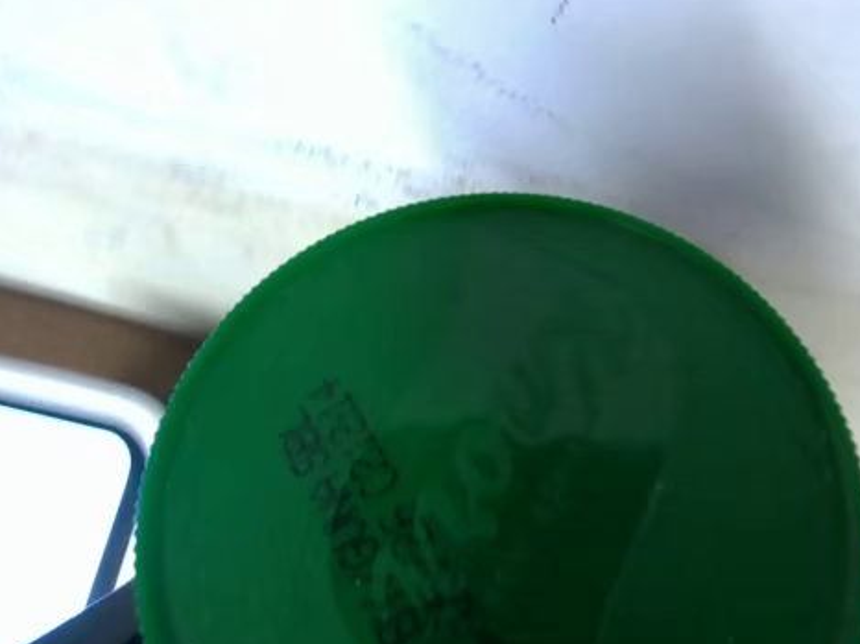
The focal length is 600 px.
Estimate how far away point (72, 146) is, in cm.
17.8
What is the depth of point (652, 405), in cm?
6.9
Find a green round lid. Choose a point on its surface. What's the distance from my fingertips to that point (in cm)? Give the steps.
Where the fingertips would meet: pixel (493, 536), depth ≈ 9.5 cm
Green round lid: pixel (502, 451), depth ≈ 6.8 cm
Forward = object depth - fingertip depth = 6.8 - 9.5 = -2.7 cm
Right of the fingertips ≈ 0.1 cm
Down from the fingertips ≈ -2.0 cm
Distance = √(forward² + right² + down²) = √((-2.7)² + 0.1² + (-2.0)²) = 3.4 cm
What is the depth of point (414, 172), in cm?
15.4
